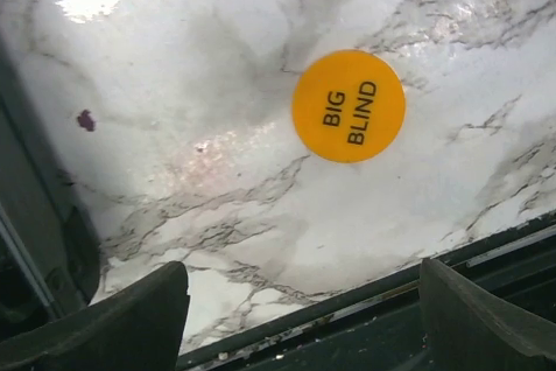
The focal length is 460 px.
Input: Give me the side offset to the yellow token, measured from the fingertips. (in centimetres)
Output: Right: 1.7 cm.
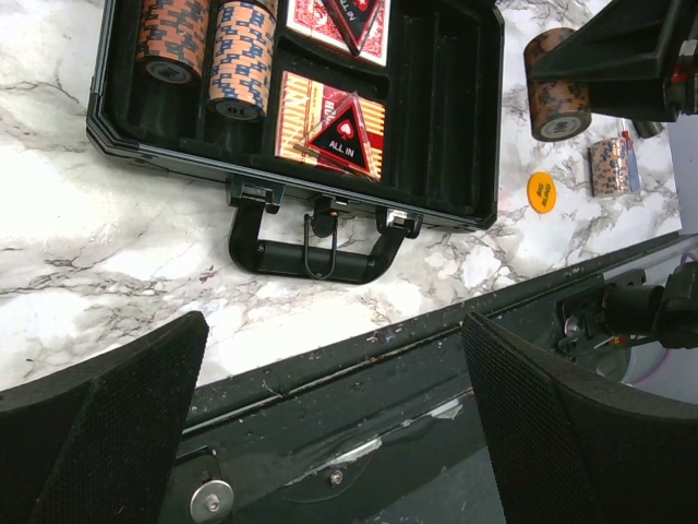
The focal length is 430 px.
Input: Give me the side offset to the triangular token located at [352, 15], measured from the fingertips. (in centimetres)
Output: Right: 0.7 cm.
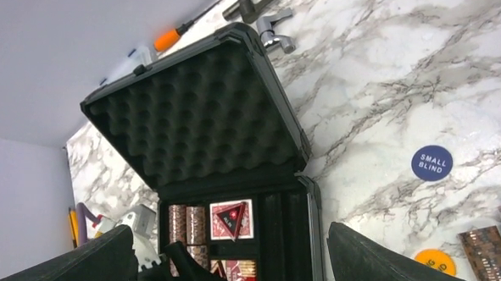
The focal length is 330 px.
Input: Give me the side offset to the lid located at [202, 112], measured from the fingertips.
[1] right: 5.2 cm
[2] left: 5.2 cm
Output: 2
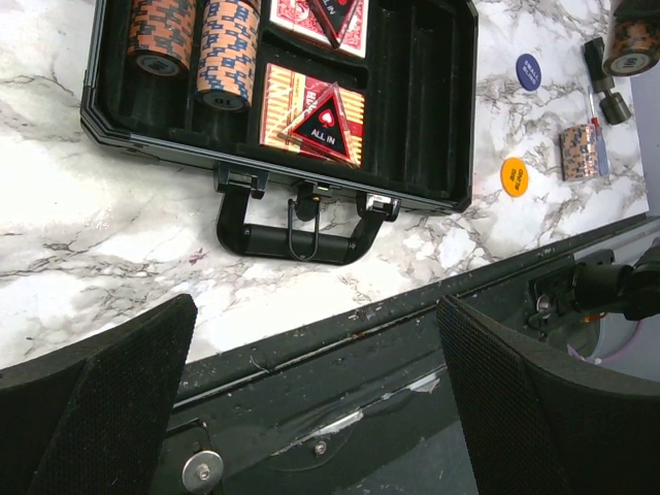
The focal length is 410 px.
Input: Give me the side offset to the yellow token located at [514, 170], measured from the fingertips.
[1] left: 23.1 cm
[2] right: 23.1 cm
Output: 2
